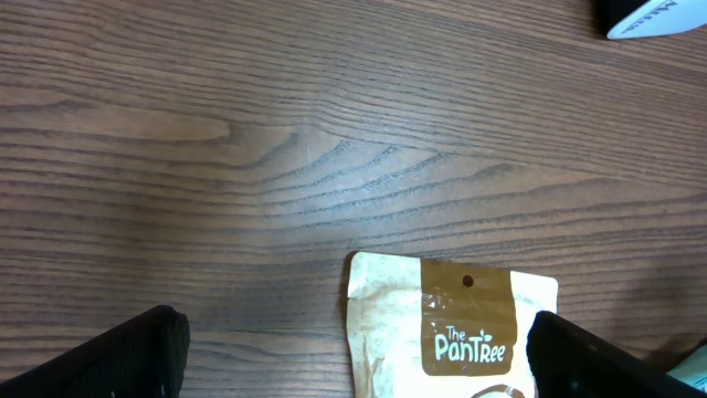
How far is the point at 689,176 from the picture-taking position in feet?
0.92

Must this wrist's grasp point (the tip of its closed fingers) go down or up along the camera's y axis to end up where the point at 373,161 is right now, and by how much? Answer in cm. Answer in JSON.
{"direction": "up", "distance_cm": 5.8}

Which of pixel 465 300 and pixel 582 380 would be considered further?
pixel 465 300

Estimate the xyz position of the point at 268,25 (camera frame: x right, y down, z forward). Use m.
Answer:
(-0.051, -0.103, 0.212)

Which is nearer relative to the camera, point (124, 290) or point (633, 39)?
point (124, 290)

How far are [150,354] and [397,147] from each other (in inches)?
7.04

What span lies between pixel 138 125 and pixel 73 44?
53 mm

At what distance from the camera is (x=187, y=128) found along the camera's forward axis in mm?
203

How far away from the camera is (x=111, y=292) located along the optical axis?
19.6 centimetres

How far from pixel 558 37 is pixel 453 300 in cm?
20.0

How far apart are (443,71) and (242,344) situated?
8.35 inches

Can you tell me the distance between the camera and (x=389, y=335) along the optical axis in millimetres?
205

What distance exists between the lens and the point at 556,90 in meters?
0.25

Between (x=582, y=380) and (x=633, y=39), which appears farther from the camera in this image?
(x=633, y=39)

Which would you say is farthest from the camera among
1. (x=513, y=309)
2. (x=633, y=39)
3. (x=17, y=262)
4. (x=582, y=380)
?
(x=633, y=39)

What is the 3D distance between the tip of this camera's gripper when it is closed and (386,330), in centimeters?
11.9

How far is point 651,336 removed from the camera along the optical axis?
0.28 m

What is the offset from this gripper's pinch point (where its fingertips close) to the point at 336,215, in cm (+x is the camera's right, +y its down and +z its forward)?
(-1.0, -2.4, 12.7)

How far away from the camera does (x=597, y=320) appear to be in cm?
26.4

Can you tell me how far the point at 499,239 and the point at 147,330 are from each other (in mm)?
221

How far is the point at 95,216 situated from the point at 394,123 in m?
0.18

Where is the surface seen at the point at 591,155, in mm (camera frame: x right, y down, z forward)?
(174, -33, 261)

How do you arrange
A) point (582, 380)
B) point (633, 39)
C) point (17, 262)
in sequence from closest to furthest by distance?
point (582, 380), point (17, 262), point (633, 39)

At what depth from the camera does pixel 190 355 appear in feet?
0.67

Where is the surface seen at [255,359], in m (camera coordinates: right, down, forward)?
(-0.059, 0.095, 0.213)

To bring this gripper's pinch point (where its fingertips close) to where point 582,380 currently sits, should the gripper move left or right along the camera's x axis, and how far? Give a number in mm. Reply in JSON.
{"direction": "right", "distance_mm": 49}

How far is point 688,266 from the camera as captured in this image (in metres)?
0.28
